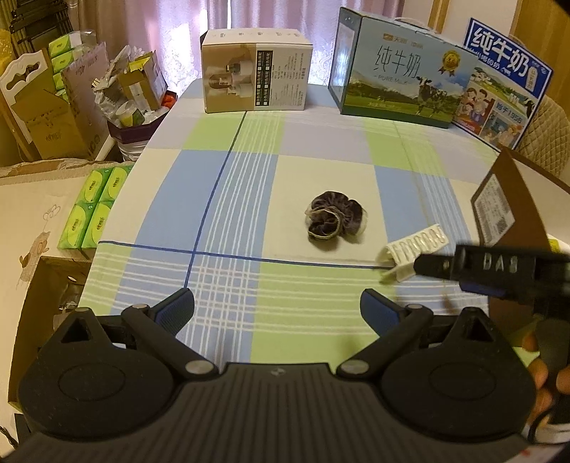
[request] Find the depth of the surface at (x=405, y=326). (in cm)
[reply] 8.0
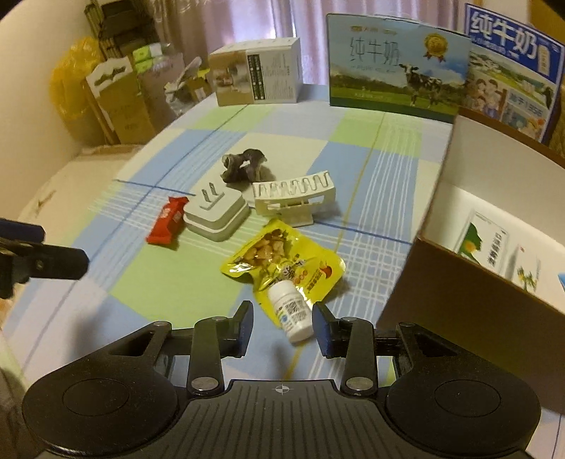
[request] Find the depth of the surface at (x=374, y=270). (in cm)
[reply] 24.9
